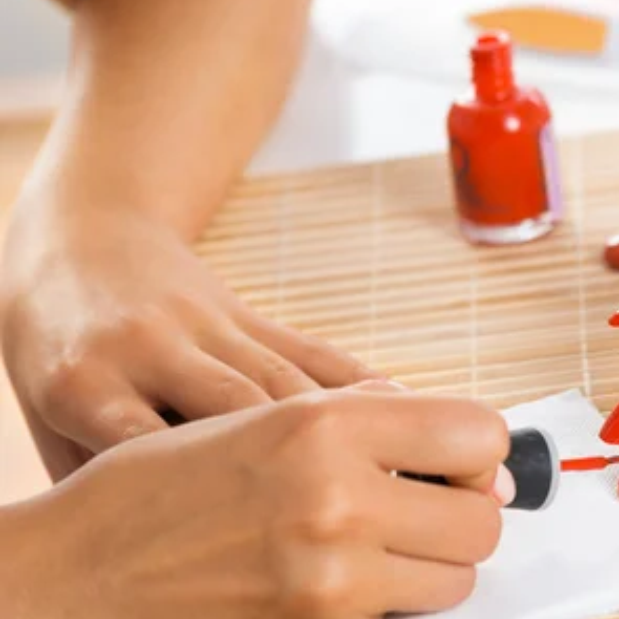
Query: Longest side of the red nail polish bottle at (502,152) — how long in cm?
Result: 6.0 centimeters end to end.
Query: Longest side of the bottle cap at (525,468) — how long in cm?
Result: 3.9 centimeters end to end.
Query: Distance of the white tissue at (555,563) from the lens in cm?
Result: Estimated at 67.1 centimeters.
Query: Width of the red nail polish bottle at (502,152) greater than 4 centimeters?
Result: nope
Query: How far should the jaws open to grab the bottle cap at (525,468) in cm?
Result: My estimate is 1.9 centimeters.
